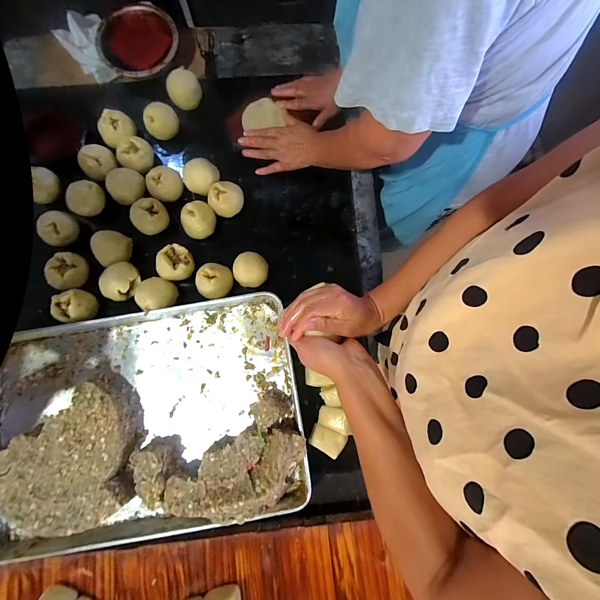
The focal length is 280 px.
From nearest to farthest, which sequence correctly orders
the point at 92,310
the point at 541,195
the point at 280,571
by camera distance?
the point at 541,195 → the point at 280,571 → the point at 92,310

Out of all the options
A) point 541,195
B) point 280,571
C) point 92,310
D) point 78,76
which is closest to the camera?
point 541,195

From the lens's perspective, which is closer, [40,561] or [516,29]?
[516,29]

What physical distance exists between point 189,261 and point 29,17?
87.7 centimetres

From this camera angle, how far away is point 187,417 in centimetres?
57.7

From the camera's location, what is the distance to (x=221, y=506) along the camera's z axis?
1.597ft

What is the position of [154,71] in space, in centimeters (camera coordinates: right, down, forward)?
(-33.5, -52.7, 65.0)

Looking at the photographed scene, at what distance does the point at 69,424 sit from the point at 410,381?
60.7 centimetres

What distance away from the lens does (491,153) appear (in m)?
0.47

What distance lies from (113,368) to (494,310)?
66.2cm

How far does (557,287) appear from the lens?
19.1 cm

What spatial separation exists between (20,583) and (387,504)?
70.0cm

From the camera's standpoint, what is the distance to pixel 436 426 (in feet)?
0.79

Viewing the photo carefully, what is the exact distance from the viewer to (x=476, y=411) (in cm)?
21.5

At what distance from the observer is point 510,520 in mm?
167

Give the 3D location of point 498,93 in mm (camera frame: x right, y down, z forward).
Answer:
(266, -276, 378)

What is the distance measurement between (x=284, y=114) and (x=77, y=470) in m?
0.82

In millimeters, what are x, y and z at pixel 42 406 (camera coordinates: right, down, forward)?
(-522, 215, 572)

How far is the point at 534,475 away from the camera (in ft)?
0.54

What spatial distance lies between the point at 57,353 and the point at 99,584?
437 millimetres

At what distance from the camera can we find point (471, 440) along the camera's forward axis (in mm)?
207

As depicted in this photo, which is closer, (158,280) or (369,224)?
(158,280)
